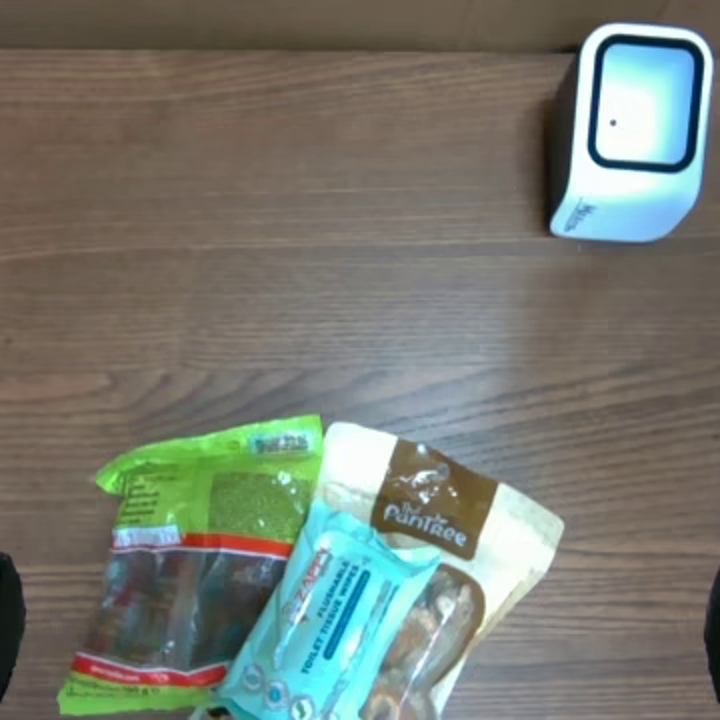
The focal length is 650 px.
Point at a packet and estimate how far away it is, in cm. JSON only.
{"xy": [355, 581], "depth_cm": 35.8}
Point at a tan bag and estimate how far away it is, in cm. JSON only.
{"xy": [429, 503], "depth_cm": 40.9}
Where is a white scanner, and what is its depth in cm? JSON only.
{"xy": [629, 119], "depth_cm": 42.0}
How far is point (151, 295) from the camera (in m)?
0.453
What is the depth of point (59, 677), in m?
0.394
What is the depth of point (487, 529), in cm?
39.7
